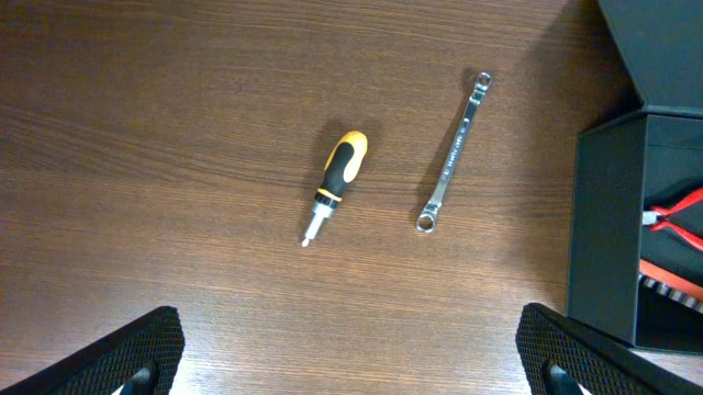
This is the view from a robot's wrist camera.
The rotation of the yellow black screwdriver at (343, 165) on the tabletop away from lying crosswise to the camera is 63 deg.
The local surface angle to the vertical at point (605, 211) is 3 deg.
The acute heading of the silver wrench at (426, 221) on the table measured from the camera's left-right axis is 68 deg.
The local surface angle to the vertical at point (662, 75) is 63 deg.
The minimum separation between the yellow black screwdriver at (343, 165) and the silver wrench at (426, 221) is 0.071 metres.
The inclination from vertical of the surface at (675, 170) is 89 deg.
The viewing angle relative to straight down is 4 deg.
